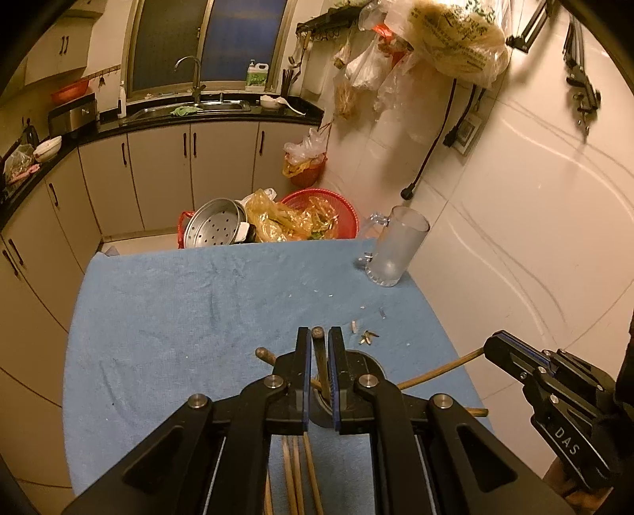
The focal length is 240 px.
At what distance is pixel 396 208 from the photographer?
0.419 m

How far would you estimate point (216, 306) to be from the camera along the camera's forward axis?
368 mm

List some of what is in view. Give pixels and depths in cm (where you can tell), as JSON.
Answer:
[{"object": "small dark metal cup", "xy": [362, 358]}, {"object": "red basket", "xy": [321, 210], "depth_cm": 91.0}, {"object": "blue-clothed table", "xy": [178, 309], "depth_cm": 34.3}, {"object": "frosted glass mug", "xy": [396, 249]}, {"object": "steamer tray", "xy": [216, 229], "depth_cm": 77.3}, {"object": "wooden chopstick", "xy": [320, 356], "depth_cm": 11.8}]

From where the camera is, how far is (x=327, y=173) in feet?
3.854

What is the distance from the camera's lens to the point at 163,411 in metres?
0.234

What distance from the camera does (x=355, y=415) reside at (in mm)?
66

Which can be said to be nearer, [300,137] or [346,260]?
[346,260]

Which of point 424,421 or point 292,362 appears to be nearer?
point 424,421

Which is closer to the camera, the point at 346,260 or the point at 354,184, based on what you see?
the point at 346,260

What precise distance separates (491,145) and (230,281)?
0.607 metres

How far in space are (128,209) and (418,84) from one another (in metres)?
1.582

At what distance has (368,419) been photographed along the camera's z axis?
0.213ft

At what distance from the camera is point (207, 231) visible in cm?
77.9

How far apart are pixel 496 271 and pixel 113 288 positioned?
759 mm

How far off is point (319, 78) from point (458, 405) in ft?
4.980

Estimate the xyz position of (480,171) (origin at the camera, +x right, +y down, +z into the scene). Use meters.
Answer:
(0.366, -0.225, 0.418)

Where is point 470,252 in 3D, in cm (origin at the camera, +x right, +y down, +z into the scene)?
(35.8, -4.5, 48.4)

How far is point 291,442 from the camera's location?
254 mm
